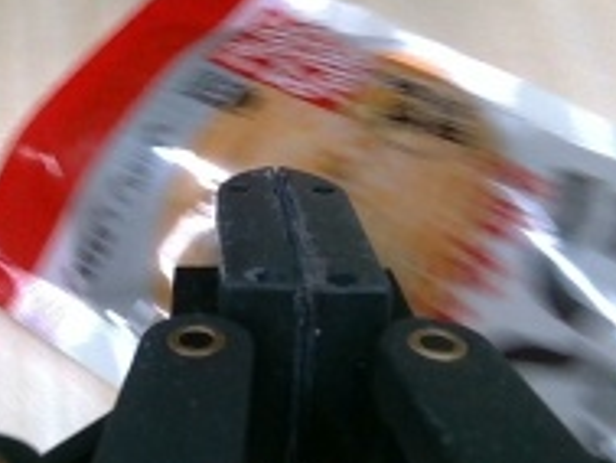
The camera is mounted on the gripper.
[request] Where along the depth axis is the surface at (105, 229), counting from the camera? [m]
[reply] 0.134 m
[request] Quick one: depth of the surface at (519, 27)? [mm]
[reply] 165 mm
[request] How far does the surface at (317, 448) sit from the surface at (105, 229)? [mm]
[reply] 71 mm
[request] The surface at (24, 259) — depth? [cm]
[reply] 13.3 cm
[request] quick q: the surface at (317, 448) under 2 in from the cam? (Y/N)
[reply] N
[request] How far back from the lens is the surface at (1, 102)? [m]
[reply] 0.153 m
